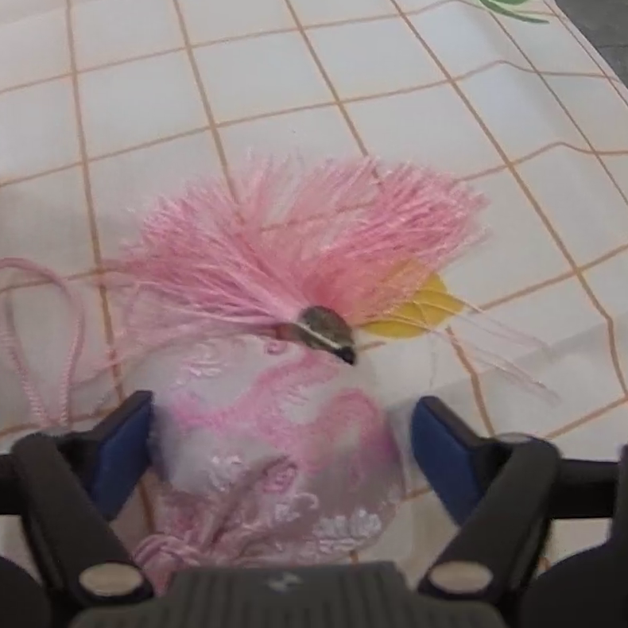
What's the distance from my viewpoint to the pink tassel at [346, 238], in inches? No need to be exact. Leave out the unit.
7
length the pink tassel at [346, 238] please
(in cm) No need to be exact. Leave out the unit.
12
